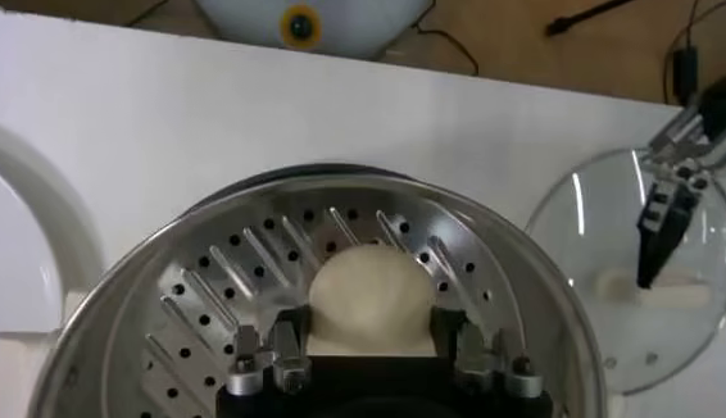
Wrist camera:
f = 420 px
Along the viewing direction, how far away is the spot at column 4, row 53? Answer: ~33.9 centimeters.
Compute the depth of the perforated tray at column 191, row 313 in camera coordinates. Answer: ~25.0 centimeters.
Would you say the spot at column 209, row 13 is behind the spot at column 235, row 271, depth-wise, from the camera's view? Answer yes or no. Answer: Yes.
